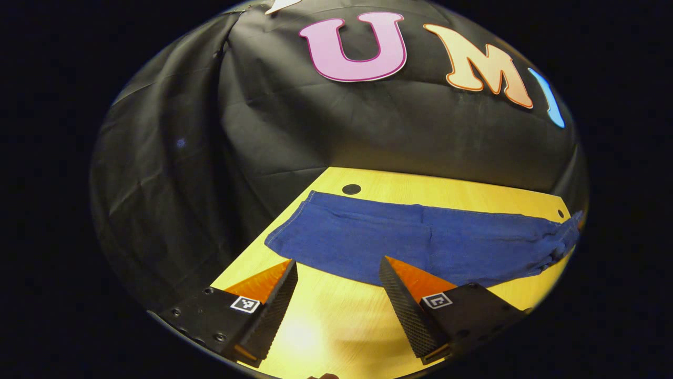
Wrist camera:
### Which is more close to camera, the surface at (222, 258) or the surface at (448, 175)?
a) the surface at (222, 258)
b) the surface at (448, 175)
b

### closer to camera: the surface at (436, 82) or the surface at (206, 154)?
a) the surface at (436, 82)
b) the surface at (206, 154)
a

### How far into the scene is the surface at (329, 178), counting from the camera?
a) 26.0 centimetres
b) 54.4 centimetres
b

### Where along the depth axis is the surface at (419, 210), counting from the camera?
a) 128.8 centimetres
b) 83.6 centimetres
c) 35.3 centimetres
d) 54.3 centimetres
c

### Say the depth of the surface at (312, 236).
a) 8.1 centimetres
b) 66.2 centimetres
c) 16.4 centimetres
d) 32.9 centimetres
d

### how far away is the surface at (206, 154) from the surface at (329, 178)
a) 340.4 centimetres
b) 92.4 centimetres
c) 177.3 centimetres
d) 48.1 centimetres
d

